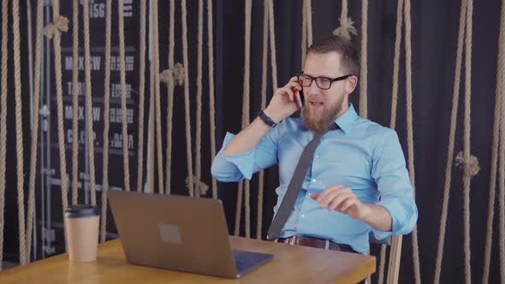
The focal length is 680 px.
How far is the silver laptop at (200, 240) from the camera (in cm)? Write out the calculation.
Opposite edges: (119, 239), (273, 255)
Real size ≈ 35.3 cm
Size in the image = √((273 − 119)² + (255 − 239)²) = 155 px
Depth = focal length × real size ÷ size in the image = 680 × 35.3 ÷ 155 = 154.9 cm
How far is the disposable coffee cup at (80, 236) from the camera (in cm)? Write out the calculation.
Opposite edges: (81, 204), (81, 262)
Real size ≈ 14.3 cm
Size in the image = 262 − 204 = 58 px
Depth = focal length × real size ÷ size in the image = 680 × 14.3 ÷ 58 = 167.7 cm
